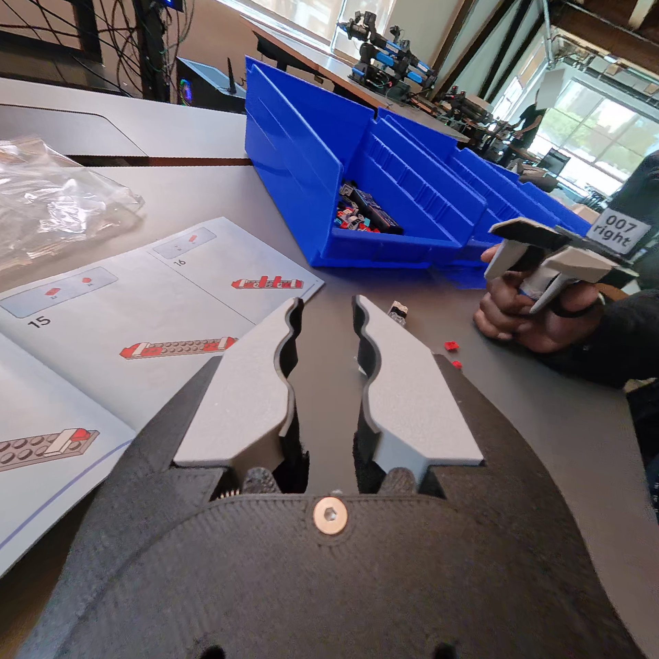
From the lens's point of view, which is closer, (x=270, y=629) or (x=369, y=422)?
(x=270, y=629)

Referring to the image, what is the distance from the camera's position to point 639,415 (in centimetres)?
33.3

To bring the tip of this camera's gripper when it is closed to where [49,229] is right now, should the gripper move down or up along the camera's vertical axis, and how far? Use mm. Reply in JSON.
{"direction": "up", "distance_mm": 54}

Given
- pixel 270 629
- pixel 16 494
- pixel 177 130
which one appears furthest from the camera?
pixel 177 130

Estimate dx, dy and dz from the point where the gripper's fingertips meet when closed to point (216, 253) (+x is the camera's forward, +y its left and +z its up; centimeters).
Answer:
(9.5, 10.1, 5.2)

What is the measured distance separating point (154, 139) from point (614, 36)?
26.576 feet

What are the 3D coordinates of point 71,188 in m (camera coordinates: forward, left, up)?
(0.225, 0.210, 0.115)

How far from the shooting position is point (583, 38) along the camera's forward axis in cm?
485.8

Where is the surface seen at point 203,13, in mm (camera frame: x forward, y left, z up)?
(1980, 906, 2262)

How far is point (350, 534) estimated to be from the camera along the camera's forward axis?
0.158 ft

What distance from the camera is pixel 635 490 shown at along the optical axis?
0.254 m

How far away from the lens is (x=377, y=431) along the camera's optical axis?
0.069 metres

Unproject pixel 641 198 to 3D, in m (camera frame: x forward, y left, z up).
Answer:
(0.243, -0.275, 0.115)

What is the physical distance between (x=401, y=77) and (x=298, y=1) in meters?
1.355

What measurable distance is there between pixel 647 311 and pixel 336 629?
17.39 inches

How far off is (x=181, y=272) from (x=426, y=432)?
217mm

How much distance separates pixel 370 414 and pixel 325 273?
23.4 cm

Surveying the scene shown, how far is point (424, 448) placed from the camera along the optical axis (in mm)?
65

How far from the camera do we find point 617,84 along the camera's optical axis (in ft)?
16.146

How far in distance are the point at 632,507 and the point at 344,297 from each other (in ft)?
1.023

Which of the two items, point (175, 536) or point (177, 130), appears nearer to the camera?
point (175, 536)

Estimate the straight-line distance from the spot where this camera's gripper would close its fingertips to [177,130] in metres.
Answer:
0.392

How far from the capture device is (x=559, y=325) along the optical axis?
287 millimetres

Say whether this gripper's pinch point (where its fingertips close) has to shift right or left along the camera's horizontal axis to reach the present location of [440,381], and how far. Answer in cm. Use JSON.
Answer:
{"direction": "right", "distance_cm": 3.3}

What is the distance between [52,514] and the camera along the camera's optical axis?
94 millimetres

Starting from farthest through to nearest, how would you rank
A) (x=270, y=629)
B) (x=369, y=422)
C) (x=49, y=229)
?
(x=49, y=229) > (x=369, y=422) > (x=270, y=629)
